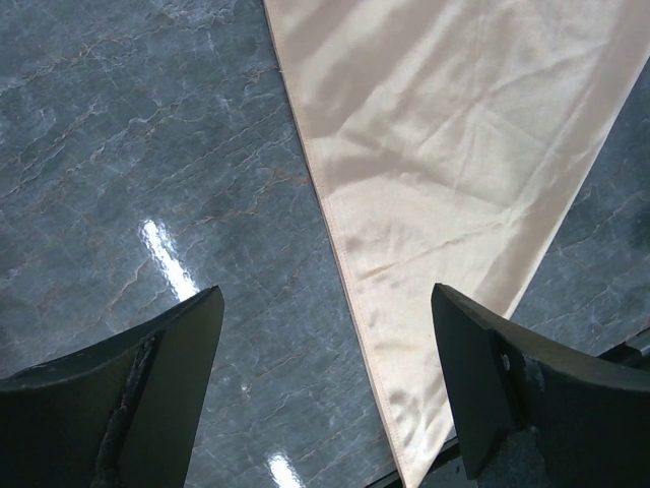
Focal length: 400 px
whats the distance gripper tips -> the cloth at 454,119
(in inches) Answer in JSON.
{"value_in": 9.8}
